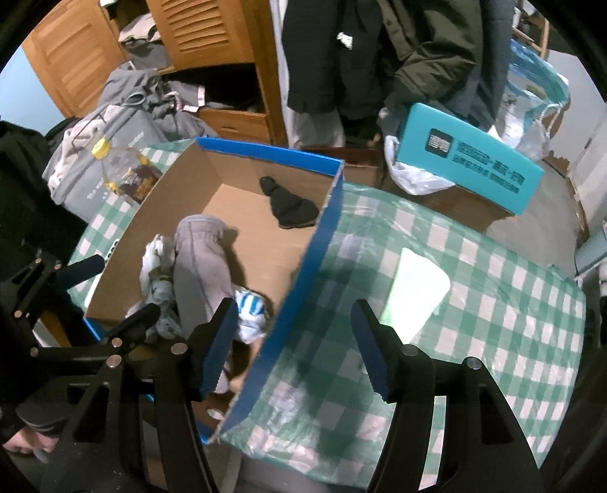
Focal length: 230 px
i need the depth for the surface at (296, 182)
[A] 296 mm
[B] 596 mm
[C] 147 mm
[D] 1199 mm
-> A
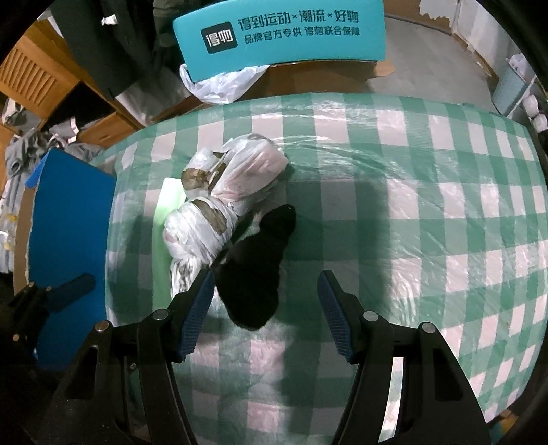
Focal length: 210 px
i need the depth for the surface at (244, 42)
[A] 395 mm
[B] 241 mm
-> B
